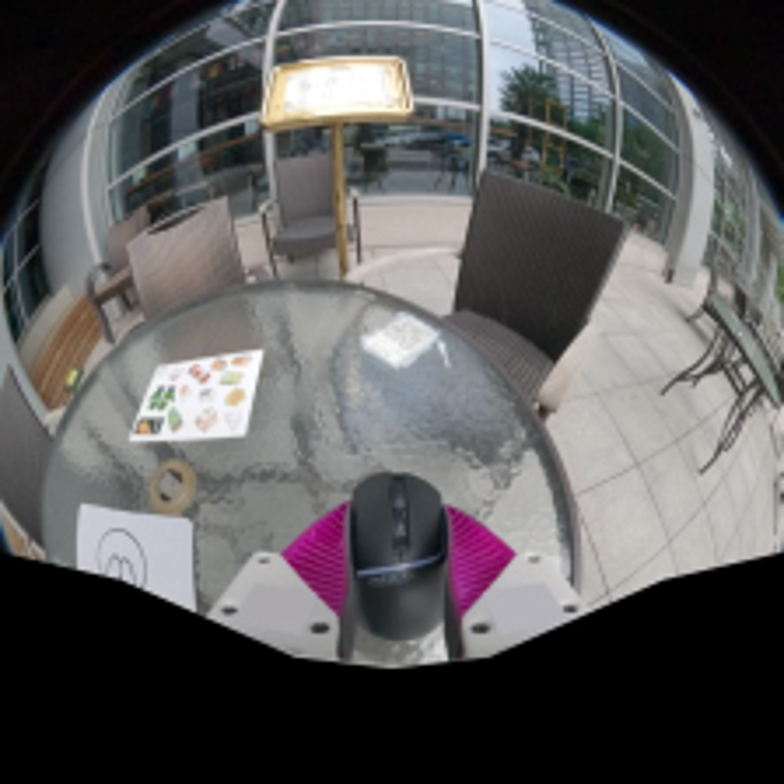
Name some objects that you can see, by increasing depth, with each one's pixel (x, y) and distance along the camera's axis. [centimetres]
- tan tape roll: [183, 491]; 27.5 cm
- dark metal table: [327, 418]; 35.1 cm
- food sticker sheet: [204, 397]; 37.0 cm
- dark wicker chair: [533, 267]; 83.9 cm
- dark wicker chair: [194, 253]; 95.6 cm
- dark wicker chair: [302, 183]; 179.0 cm

